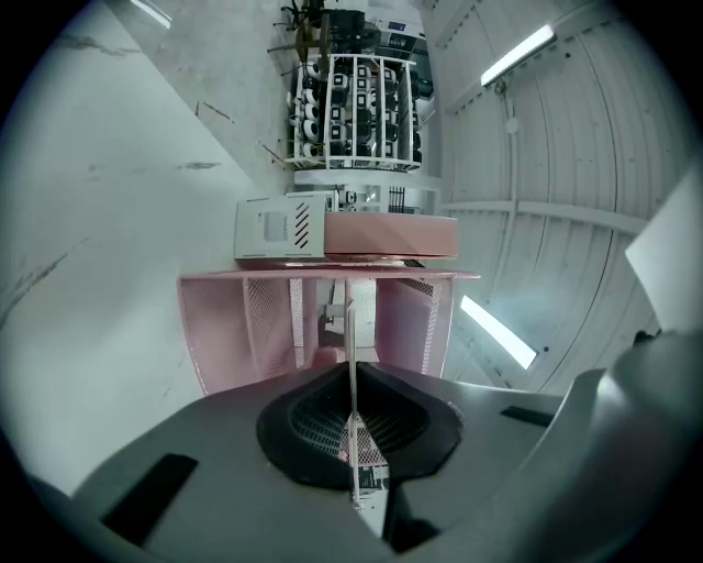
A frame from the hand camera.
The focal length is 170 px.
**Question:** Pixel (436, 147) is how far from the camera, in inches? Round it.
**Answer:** roughly 100in

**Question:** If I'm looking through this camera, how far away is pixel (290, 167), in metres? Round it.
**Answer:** roughly 2.31m

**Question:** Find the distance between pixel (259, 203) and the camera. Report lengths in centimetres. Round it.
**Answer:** roughly 20cm

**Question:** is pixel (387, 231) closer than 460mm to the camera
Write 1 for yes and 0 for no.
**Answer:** 1

